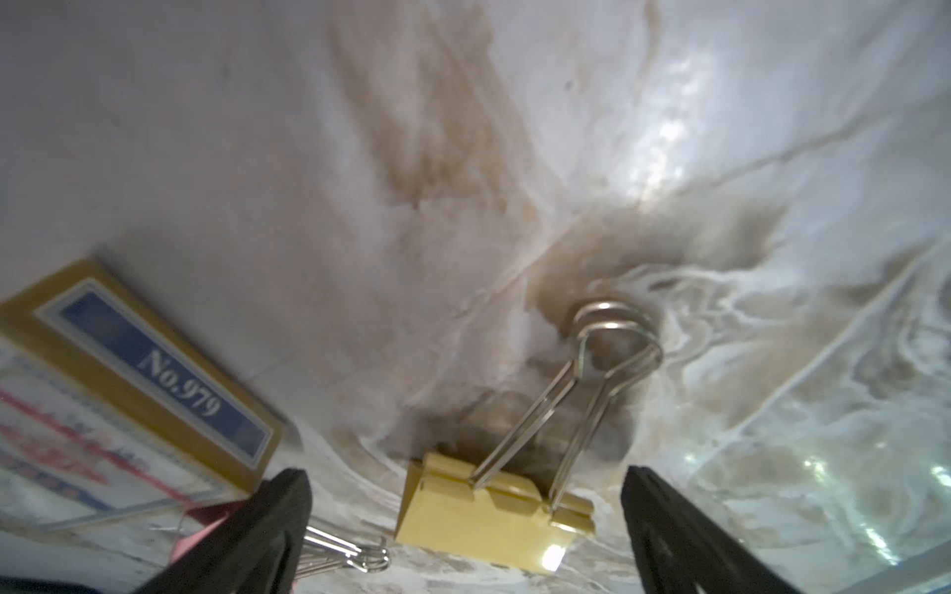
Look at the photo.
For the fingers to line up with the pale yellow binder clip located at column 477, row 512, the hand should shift 0.002 metres right.
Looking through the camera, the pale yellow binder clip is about 0.090 metres away.
